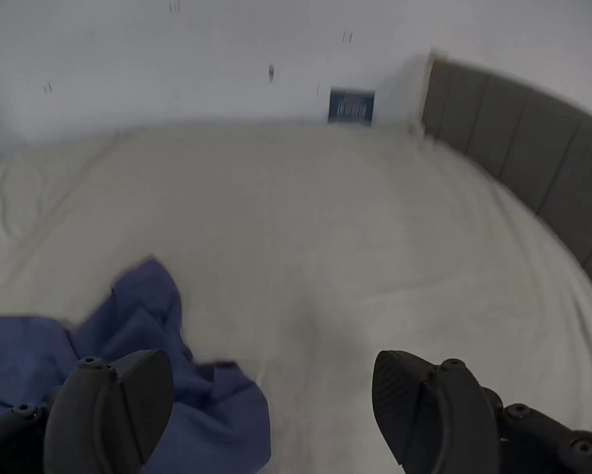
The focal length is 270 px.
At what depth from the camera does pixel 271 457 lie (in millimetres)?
184

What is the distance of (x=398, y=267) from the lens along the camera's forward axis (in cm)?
35.6

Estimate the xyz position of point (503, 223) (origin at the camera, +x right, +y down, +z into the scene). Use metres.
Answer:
(0.410, -0.026, 0.431)

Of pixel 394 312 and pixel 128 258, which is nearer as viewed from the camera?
pixel 394 312

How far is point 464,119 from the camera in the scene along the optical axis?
649 mm

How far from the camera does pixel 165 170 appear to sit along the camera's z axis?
1.815ft

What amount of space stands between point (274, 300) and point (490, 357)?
27.8 cm

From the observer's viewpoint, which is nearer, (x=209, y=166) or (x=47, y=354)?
(x=47, y=354)

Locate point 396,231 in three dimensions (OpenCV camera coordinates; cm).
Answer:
(16.2, -0.8, 41.4)

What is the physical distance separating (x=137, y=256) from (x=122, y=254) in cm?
2.8

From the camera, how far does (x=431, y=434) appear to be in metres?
0.060

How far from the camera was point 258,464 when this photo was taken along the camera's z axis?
0.168 metres

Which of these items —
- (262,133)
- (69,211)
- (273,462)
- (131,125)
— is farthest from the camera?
(131,125)

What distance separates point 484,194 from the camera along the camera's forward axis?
0.505 m

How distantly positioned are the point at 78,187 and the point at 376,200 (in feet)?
2.170

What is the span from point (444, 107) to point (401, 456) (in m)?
0.952

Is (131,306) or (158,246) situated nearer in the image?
(131,306)

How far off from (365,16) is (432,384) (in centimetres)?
108.9

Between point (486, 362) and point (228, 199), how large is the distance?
0.466 meters

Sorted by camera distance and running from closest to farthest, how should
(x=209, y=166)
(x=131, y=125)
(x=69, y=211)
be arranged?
(x=69, y=211), (x=209, y=166), (x=131, y=125)

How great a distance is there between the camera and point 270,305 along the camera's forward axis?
0.306 m

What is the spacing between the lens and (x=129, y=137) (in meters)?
0.742

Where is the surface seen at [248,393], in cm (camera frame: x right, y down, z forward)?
(-4.0, 13.9, 21.0)
